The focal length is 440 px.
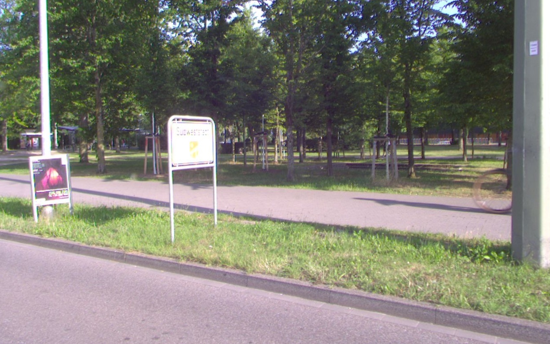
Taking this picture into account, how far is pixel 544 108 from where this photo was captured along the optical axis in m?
4.62

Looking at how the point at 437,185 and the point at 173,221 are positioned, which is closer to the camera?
the point at 173,221

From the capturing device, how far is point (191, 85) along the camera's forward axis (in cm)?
1376

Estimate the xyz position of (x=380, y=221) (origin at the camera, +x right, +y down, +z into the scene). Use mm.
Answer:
(1749, 777, 7260)

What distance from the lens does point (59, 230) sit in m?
7.16

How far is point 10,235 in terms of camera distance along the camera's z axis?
24.3 feet

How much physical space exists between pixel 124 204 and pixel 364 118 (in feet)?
67.3

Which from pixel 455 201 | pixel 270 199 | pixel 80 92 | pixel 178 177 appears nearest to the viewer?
pixel 455 201

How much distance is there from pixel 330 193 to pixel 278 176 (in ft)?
16.2

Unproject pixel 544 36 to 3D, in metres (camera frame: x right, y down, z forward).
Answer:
(2.84, -1.38, 4.58)

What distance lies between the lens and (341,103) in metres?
15.7

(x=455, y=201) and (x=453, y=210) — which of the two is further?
(x=455, y=201)

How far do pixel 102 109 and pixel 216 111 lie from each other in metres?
6.28

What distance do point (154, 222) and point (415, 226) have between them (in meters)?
4.27

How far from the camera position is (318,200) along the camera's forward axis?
933cm

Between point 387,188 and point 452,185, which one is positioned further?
point 452,185

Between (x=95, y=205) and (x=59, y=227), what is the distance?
2126 mm

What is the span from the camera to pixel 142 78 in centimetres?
1574

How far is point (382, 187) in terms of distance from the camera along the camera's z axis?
1113cm

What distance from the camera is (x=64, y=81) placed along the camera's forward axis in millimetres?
16764

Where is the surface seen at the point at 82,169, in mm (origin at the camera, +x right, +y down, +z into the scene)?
(-8945, -104, 20042)

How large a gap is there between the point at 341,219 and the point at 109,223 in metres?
3.96

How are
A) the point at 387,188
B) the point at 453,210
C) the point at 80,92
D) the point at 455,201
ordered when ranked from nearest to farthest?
the point at 453,210
the point at 455,201
the point at 387,188
the point at 80,92
